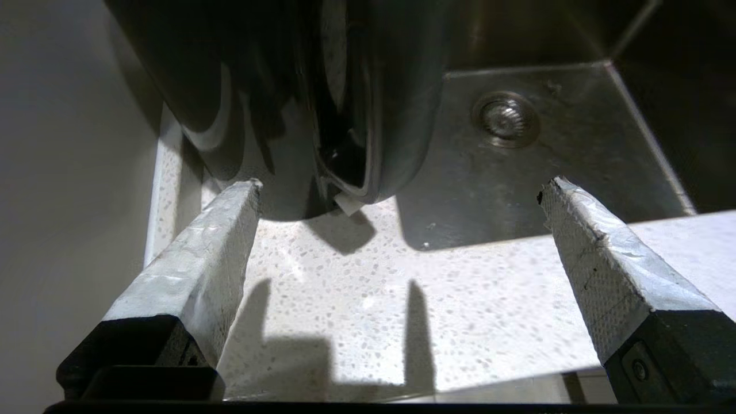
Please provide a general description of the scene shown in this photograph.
The photograph shows a pale speckled countertop beside a metal sink with a round drain. A large, dark, glossy object stands on the counter near a plain grey wall. Two gripper fingers wrapped in silvery material extend into view from the lower corners, and shadows fall across the counter.
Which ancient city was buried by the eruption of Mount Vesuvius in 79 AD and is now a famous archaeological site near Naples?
Pompeii
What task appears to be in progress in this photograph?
The exact task is unclear, but the open gripper is positioned over a counter, possibly to approach the dark, glossy object.
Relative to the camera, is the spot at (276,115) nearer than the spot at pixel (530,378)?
yes
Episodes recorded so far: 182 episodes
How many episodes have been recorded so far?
182 episodes
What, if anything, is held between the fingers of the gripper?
Nothing; the gripper is open.
